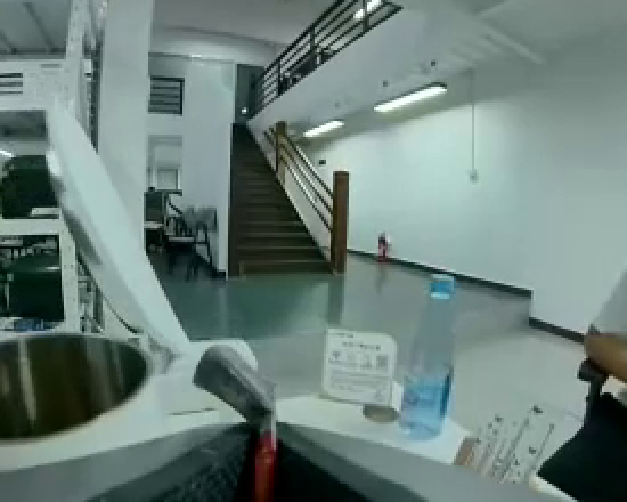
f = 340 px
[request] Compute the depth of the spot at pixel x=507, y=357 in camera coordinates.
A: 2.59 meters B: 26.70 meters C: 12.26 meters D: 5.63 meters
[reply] A
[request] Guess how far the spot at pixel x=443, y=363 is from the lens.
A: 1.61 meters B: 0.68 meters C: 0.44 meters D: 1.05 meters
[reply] C
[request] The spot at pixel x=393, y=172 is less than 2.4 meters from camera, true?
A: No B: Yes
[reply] A
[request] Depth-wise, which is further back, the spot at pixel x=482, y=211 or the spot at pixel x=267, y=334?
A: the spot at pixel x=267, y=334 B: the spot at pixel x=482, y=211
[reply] B
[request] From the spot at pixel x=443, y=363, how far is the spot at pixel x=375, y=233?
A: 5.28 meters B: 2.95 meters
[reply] A
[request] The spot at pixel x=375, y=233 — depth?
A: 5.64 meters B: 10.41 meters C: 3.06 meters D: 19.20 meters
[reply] A
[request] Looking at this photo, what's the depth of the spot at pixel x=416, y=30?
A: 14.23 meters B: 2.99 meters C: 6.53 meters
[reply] B
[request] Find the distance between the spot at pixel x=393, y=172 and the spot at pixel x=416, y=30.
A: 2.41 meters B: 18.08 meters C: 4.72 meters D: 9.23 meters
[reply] A
